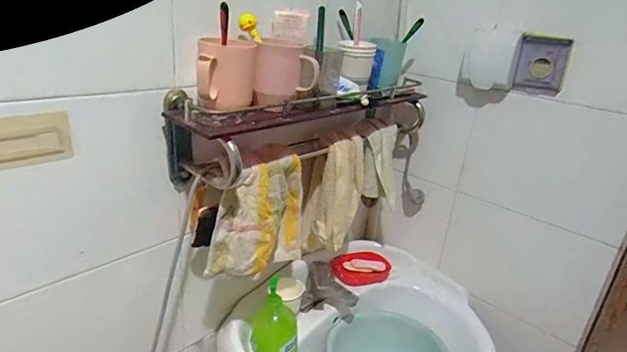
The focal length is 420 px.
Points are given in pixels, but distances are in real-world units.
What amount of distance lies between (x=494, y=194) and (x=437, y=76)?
0.303 meters

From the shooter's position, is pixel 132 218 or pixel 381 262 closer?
pixel 132 218

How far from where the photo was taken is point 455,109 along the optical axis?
0.979 m

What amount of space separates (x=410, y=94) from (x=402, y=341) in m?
0.553

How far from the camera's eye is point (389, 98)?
32.74 inches

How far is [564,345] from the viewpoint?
92.4 cm

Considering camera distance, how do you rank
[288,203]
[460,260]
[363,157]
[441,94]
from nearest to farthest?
[288,203], [363,157], [441,94], [460,260]

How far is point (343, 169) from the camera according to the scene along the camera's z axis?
79.1 cm

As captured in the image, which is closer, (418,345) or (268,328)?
(268,328)

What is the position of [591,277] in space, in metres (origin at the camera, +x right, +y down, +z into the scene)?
(0.594, 0.216, 0.887)

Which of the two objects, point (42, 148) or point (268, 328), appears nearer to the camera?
point (42, 148)

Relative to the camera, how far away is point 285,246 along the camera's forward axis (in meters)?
0.777

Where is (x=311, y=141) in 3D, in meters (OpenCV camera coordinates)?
(-0.003, -0.070, 0.835)

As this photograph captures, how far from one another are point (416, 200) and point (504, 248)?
23.3 cm

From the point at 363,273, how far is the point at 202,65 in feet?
2.258

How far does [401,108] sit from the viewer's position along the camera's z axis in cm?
104.1

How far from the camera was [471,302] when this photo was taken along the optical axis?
3.458 ft

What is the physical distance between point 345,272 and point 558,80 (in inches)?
24.67

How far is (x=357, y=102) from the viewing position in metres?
0.769

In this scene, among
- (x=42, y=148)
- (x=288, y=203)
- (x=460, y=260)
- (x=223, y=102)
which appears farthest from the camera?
(x=460, y=260)

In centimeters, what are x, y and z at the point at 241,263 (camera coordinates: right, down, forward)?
(-11.3, 13.8, 65.4)

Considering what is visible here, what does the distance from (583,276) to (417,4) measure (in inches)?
27.19

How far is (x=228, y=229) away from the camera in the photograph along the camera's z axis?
2.064 feet
